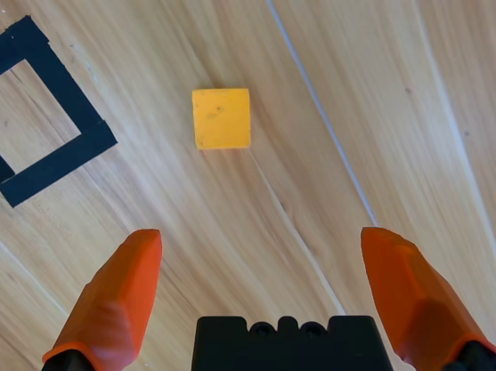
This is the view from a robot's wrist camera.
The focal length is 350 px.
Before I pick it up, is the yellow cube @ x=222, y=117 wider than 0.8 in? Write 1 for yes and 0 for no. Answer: 1
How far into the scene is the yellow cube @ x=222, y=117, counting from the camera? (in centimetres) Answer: 24.0 cm.
